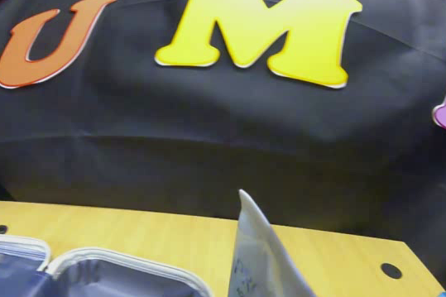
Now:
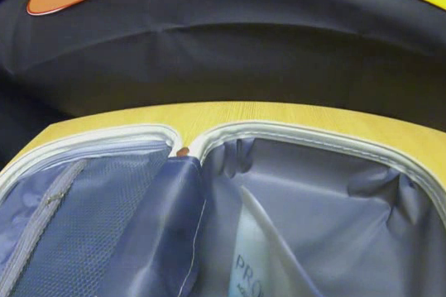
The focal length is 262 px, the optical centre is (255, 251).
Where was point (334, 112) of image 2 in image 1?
[206, 222]
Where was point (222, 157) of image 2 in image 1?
[76, 272]
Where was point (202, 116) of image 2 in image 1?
[97, 222]
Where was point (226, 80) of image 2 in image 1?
[120, 191]
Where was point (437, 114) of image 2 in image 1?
[313, 214]
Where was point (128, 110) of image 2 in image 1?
[52, 205]
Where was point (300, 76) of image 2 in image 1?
[177, 190]
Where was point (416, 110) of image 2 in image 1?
[289, 213]
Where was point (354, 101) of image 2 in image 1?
[226, 210]
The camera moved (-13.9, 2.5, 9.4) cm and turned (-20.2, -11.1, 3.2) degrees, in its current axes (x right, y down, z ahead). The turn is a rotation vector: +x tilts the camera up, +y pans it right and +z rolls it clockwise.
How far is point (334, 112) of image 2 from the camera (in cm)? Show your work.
Match in image 1: (206, 222)
Lens distortion: too large to triangulate
Depth ~ 36.1 cm
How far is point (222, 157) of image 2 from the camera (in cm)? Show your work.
Match in image 1: (76, 272)
Lens distortion: too large to triangulate
Depth ~ 20.3 cm
